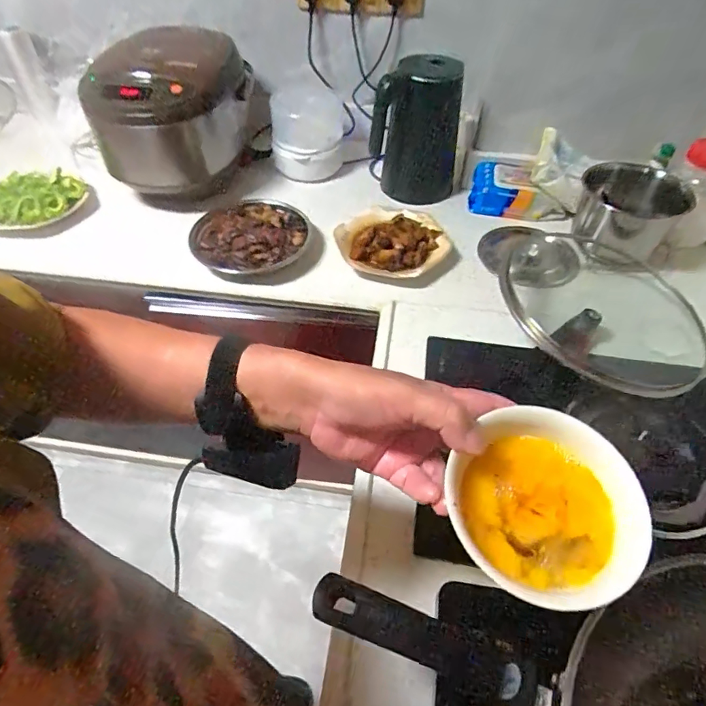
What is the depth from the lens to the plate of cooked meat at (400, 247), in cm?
86.3
